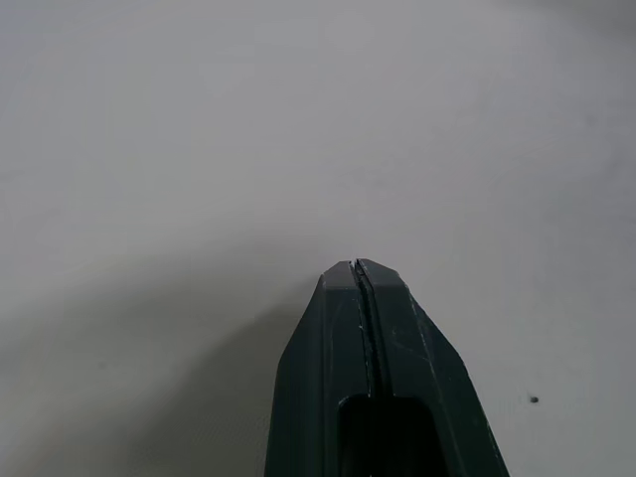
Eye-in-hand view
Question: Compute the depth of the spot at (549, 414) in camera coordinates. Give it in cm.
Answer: roughly 8.8 cm

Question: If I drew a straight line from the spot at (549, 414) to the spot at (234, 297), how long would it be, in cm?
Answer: roughly 8.1 cm

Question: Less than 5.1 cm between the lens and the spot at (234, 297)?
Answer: no

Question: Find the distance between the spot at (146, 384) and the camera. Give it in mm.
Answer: roughly 89 mm

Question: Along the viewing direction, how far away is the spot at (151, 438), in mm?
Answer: roughly 81 mm

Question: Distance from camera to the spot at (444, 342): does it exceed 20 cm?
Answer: no

